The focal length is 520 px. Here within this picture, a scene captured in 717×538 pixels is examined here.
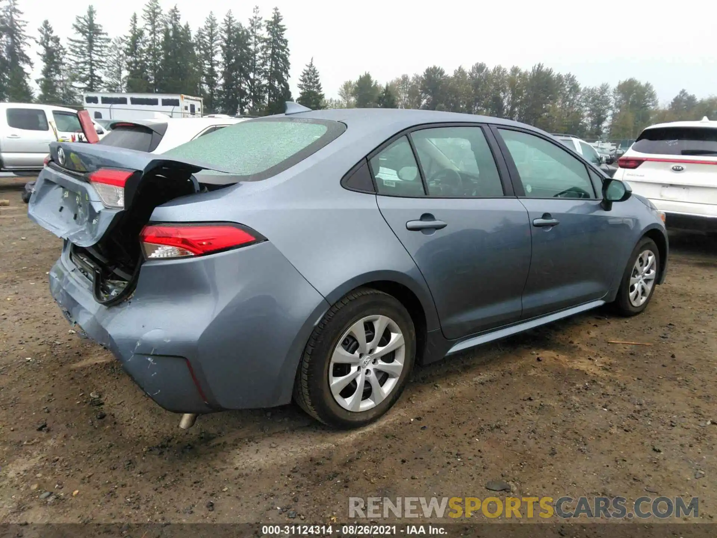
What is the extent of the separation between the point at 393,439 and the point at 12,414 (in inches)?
78.5

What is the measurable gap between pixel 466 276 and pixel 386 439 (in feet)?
3.21

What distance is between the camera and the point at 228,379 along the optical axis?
7.12ft

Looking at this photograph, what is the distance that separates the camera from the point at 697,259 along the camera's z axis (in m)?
6.70

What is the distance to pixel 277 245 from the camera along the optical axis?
2191 millimetres

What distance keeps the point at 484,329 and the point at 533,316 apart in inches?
19.2

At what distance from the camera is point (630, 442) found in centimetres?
260

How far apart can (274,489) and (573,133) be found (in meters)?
80.6

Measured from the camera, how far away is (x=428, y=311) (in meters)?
2.78

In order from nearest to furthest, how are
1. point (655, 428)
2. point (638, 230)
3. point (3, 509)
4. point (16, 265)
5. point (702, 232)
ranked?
point (3, 509)
point (655, 428)
point (638, 230)
point (16, 265)
point (702, 232)

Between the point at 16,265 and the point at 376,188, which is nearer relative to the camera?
the point at 376,188

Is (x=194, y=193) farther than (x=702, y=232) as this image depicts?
No

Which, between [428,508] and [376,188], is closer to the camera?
[428,508]

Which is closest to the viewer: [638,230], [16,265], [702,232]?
[638,230]

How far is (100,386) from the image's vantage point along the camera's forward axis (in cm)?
302

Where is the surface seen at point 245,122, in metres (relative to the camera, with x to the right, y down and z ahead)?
(-0.72, -0.93, 3.31)

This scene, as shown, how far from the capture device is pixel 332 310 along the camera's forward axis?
2363mm

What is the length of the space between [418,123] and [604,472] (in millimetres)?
1985

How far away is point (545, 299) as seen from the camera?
3.44 meters

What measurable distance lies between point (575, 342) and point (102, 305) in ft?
10.4

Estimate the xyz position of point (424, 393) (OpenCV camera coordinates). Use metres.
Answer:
(0.39, 0.74, 3.07)

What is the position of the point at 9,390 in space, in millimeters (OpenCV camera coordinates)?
(-1986, 692, 2959)

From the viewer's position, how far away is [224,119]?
809cm
